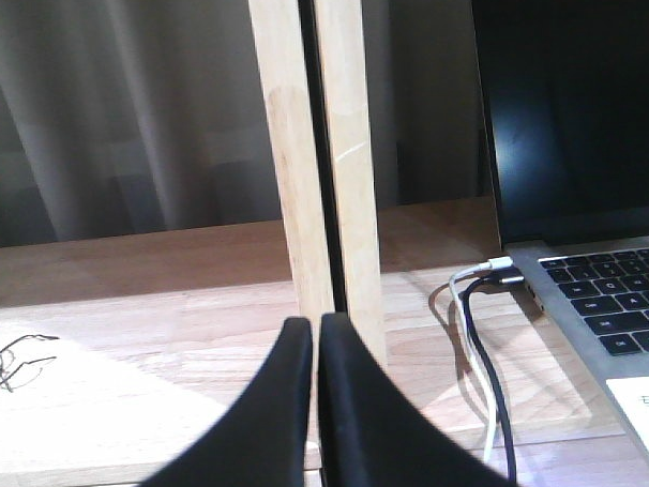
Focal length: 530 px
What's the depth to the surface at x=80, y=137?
It's about 61.6 cm away.
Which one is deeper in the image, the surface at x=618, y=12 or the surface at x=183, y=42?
The surface at x=183, y=42 sits farther back.
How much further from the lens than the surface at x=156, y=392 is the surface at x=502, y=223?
Depth difference is 8.7 cm.
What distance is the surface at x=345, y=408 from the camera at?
8.1 cm or so.
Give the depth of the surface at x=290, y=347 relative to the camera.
About 10.1 cm.
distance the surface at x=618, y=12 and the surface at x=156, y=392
It comes to 46.0 cm.
